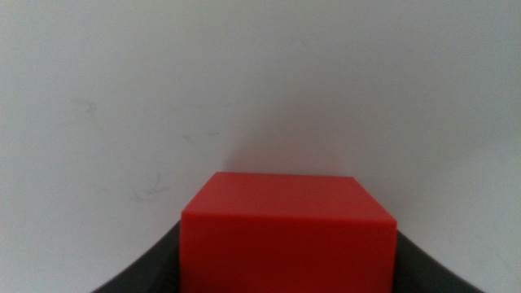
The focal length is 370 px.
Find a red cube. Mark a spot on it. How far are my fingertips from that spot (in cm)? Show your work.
Where the fingertips would meet: pixel (281, 244), depth ≈ 11.9 cm
Red cube: pixel (286, 236), depth ≈ 9.2 cm
Ahead = object depth - fingertip depth = 9.2 - 11.9 = -2.7 cm
Right of the fingertips ≈ 0.0 cm
Down from the fingertips ≈ -0.9 cm
Straight-line distance = sqrt(ahead^2 + right^2 + down^2) = sqrt((-2.7)^2 + 0.0^2 + (-0.9)^2) = 2.8 cm
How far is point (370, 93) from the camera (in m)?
0.148
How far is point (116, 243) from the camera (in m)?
0.156
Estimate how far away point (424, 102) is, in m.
0.147
